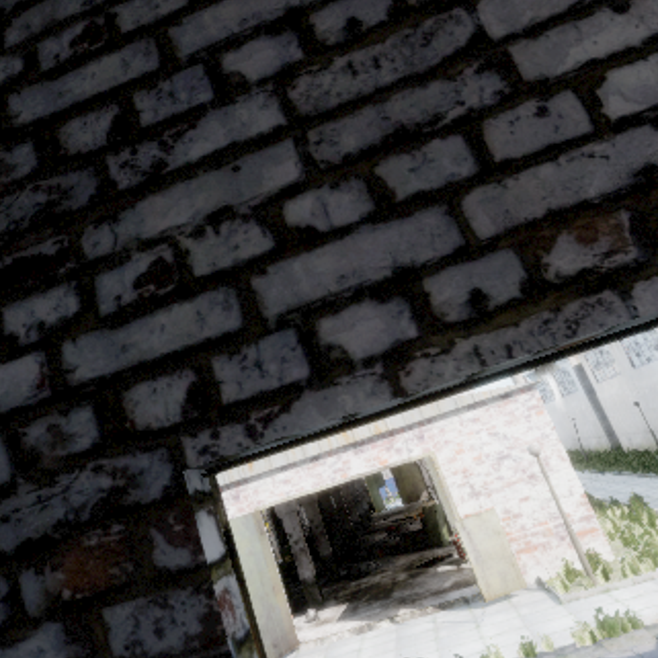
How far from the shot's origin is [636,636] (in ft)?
43.7

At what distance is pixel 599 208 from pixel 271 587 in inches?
764

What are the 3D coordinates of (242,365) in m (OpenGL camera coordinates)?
(-0.34, -0.13, -2.53)

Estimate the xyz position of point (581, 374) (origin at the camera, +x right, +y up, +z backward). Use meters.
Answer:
(18.51, -3.07, -53.73)

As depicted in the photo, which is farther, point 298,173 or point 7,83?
point 7,83

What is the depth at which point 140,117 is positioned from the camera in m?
2.78

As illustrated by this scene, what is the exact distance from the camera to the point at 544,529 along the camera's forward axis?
20115mm

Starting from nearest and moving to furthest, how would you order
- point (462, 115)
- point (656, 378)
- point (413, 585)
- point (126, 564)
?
point (126, 564) → point (462, 115) → point (413, 585) → point (656, 378)

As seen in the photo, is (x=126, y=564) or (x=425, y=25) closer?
(x=126, y=564)

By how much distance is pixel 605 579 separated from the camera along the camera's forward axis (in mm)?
17868

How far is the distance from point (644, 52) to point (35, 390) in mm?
2709

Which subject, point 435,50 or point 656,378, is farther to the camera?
point 656,378

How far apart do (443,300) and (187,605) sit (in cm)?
144

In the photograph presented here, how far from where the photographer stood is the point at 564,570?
1872 centimetres

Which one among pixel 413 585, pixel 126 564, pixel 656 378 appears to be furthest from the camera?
pixel 656 378

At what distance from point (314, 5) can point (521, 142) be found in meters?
1.07

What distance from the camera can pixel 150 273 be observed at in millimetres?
2635

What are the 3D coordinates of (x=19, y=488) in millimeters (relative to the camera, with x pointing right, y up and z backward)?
(-1244, -637, -2531)

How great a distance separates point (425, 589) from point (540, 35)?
22.5 metres

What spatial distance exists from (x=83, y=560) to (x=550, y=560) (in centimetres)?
1955

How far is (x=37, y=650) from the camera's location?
242cm

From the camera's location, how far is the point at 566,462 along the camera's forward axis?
2037 cm

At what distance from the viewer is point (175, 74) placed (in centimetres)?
280
